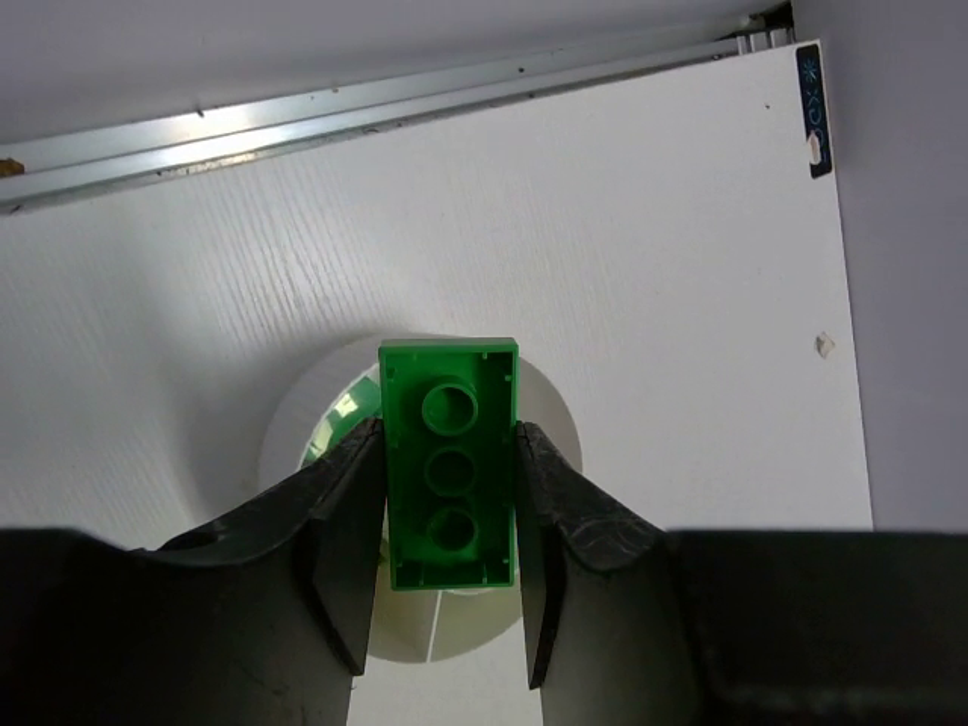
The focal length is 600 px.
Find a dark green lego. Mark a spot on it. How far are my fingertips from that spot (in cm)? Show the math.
Where the fingertips would meet: at (451, 435), depth ~ 14.9 cm
Dark green lego: at (448, 392), depth ~ 14.1 cm
Ahead = object depth - fingertip depth = 14.1 - 14.9 = -0.8 cm
Right of the fingertips ~ 0.0 cm
Down from the fingertips ~ -1.1 cm
Distance = sqrt(ahead**2 + right**2 + down**2) = sqrt((-0.8)**2 + 0.0**2 + (-1.1)**2) = 1.4 cm
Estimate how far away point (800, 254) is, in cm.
52.8
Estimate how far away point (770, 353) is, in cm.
52.0
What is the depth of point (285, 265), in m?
0.307
